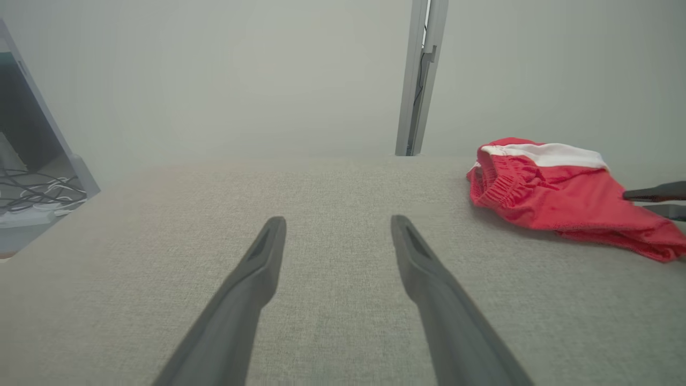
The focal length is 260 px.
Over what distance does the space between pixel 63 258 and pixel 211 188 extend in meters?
0.156

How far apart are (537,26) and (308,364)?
762 millimetres

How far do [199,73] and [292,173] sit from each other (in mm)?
450

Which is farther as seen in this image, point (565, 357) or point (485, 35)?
point (485, 35)

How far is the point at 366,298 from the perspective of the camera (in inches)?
7.60

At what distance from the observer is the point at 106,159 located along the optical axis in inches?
28.73

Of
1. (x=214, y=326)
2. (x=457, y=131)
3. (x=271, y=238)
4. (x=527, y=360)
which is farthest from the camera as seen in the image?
(x=457, y=131)

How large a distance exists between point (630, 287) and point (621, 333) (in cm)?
5.3

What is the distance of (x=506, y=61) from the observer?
1.919ft

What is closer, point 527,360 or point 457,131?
point 527,360

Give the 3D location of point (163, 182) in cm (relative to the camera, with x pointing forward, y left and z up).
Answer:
(35.3, 24.5, 3.1)

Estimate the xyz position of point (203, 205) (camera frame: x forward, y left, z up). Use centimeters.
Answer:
(29.9, 15.9, 0.0)

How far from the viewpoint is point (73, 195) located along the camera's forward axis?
1.005 m

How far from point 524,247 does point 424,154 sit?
1.700ft

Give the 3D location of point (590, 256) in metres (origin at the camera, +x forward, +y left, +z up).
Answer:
(0.223, -0.218, -0.046)

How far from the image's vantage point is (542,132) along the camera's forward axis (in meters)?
0.667

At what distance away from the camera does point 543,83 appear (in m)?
0.605

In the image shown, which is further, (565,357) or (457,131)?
(457,131)

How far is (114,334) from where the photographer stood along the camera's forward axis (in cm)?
17.4

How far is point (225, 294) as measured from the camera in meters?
0.067

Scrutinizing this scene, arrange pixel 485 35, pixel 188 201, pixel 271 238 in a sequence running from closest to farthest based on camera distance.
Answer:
pixel 271 238, pixel 188 201, pixel 485 35

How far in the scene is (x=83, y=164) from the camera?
0.739 metres

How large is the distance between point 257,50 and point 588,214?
64.8cm
